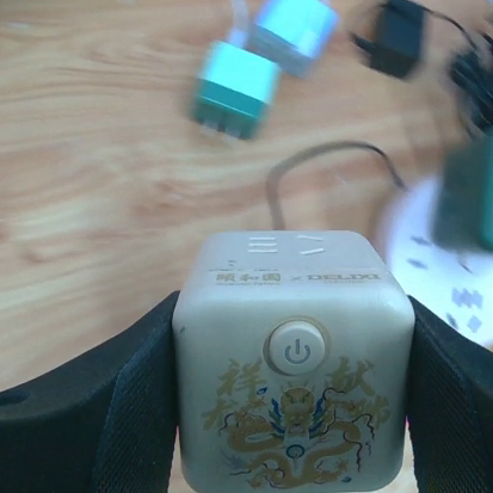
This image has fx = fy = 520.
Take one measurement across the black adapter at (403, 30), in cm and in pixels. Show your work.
True size ≈ 5.8 cm
Opposite edges: (371, 66), (424, 7)
Apparent size = √((424 − 371)² + (66 − 7)²) = 79 px
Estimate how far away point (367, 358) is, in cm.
10.8
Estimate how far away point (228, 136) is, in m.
0.316
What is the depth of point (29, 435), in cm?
5.3
